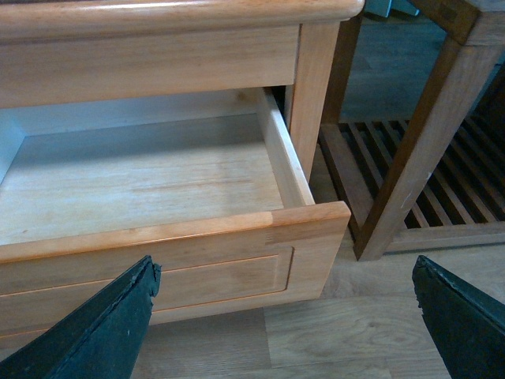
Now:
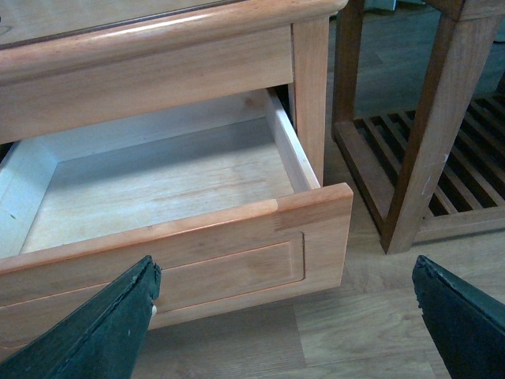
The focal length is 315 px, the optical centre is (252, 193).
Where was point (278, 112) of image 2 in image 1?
[273, 113]
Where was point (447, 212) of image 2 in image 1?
[419, 226]
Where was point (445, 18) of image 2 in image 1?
[450, 40]
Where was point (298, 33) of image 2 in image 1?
[306, 34]
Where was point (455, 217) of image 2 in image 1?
[426, 231]
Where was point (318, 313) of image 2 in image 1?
[287, 315]
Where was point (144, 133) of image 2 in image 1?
[125, 116]
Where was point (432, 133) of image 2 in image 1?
[419, 151]
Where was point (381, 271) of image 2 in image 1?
[352, 277]
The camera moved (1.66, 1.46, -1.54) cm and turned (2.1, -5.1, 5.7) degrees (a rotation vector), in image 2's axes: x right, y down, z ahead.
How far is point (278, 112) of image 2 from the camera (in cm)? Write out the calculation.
Same point in image 1: (273, 113)
Lens distortion: small
With the camera's turn undone = (273, 113) rotated by (-2.1, 5.1, -5.7) degrees = (294, 121)
Parallax in x = 294 - 278 = 16 px
Pixels from centre = 294 - 252 = 42 px
Depth = (focal length × move right - pixels from centre × move ahead) / parallax = (315 × 1.66 - 42 × (-1.54)) / 16 = (522.9 - (-64.68)) / 16 = 587.58 / 16 = 36.7 cm
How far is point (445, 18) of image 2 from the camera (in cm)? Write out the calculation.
Same point in image 1: (450, 40)
Lens distortion: small
With the camera's turn undone = (450, 40) rotated by (-2.1, 5.1, -5.7) degrees = (470, 24)
Parallax in x = 470 - 445 = 25 px
Pixels from centre = 470 - 252 = 218 px
Depth = (focal length × move right - pixels from centre × move ahead) / parallax = (315 × 1.66 - 218 × (-1.54)) / 25 = (522.9 - (-335.72)) / 25 = 858.62 / 25 = 34.3 cm
